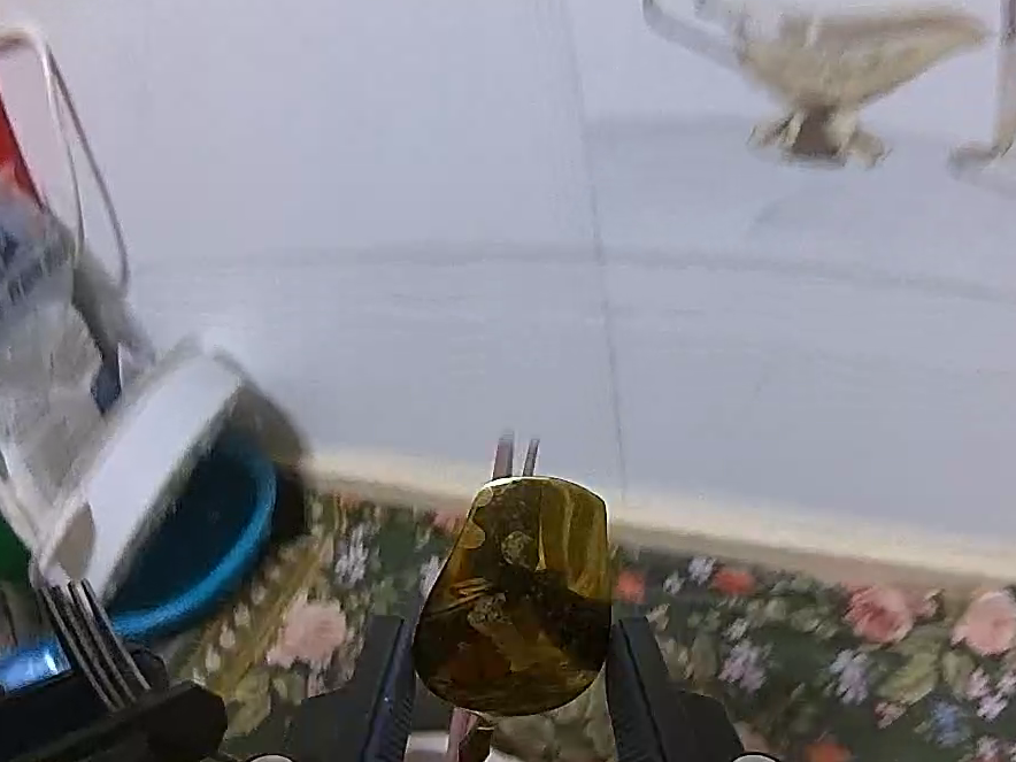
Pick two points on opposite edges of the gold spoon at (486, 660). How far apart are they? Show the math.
Real span ≈ 2.9 cm
Endpoints: (416, 626), (569, 701)
Span in pixels = sqrt((569 - 416)^2 + (701 - 626)^2) = 170 px
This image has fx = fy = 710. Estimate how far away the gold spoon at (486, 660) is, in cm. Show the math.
Distance from the camera = focal length * real span / span in pixels = 710 * 2.9 / 170 = 12.1 cm
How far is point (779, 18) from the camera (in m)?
0.21
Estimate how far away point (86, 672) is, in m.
0.15
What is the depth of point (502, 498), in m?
0.12
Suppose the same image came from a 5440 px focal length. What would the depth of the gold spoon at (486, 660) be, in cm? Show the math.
Distance from the camera = focal length * real span / span in pixels = 5440 * 2.9 / 170 = 92.8 cm
